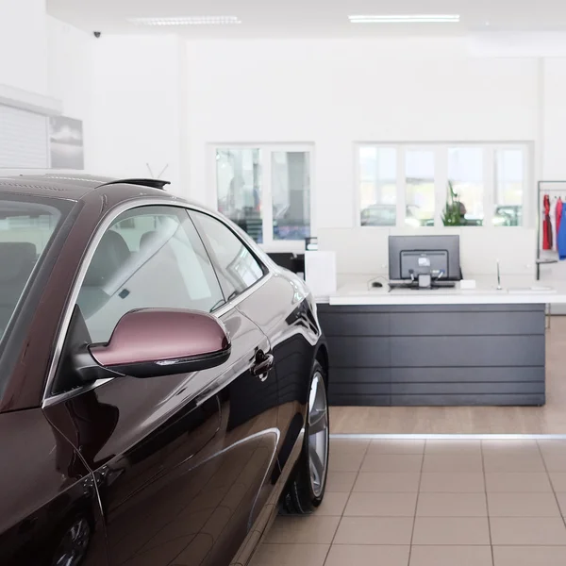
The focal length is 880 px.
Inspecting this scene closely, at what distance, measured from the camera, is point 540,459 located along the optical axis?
3.90 meters

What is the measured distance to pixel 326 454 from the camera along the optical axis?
317cm

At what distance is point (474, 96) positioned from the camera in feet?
33.3

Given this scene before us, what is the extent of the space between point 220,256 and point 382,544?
4.06ft

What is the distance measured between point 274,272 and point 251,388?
81 centimetres

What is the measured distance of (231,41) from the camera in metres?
10.4

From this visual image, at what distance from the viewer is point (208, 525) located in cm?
155

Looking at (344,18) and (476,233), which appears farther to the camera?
(344,18)

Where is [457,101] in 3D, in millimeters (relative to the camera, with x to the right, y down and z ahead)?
(2019, -2095, 10180)

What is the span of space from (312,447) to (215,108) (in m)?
7.98

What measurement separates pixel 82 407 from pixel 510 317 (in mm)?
4237

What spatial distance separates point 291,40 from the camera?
33.8 feet

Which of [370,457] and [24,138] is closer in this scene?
[370,457]

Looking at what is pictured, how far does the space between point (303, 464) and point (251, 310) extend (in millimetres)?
800

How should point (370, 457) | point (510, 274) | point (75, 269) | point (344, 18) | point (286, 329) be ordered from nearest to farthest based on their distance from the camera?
point (75, 269) < point (286, 329) < point (370, 457) < point (510, 274) < point (344, 18)

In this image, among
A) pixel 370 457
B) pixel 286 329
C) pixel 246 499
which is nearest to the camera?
pixel 246 499

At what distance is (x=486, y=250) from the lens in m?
6.52

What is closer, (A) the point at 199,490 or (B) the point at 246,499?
(A) the point at 199,490

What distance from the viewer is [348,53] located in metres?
10.2

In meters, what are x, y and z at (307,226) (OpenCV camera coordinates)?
(0.29, -0.69, 10.77)

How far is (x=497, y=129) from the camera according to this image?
33.4 ft

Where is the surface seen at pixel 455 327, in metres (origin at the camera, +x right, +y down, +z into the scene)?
(1.01, 0.26, 5.16)

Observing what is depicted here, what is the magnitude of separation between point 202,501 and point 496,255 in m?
5.32
